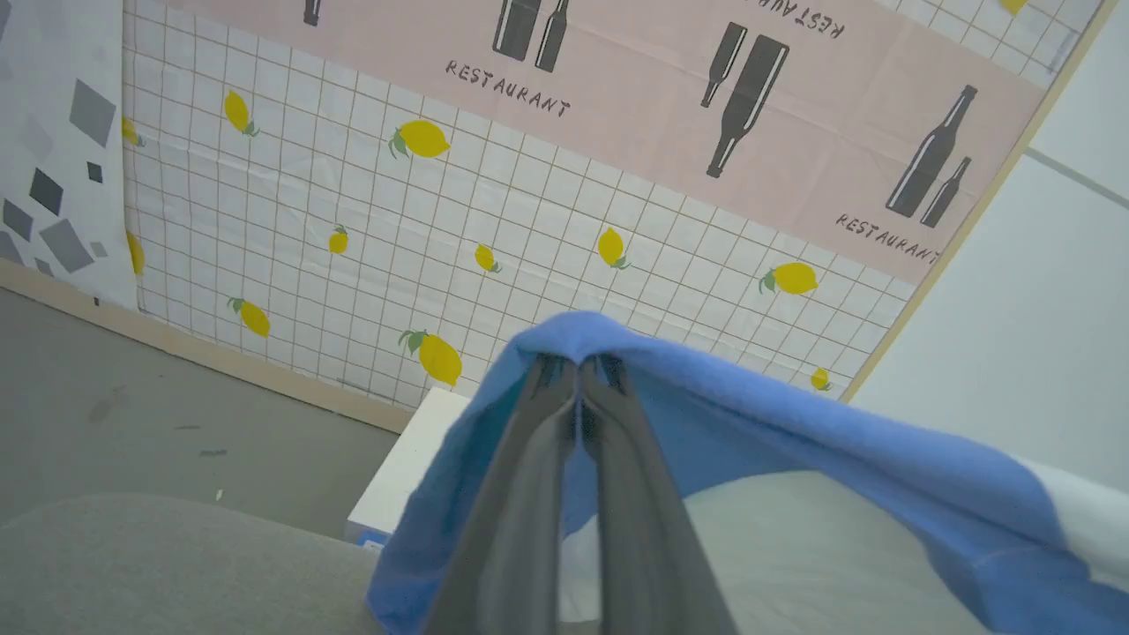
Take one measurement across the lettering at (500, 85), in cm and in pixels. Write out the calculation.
Physical size ~ 17.5 cm
Edge pixels: (446, 65), (566, 110)
Size in pixels = sqrt((566 - 446)**2 + (110 - 65)**2) = 128 px
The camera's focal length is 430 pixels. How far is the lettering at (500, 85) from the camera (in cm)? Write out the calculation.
Distance = focal length * physical size / size in pixels = 430 * 17.5 / 128 = 58.8 cm
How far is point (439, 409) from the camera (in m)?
0.764
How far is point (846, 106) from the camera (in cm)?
57.6
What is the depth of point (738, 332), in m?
0.708
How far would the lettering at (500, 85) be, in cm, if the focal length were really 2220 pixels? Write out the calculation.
Distance = focal length * physical size / size in pixels = 2220 * 17.5 / 128 = 303.5 cm
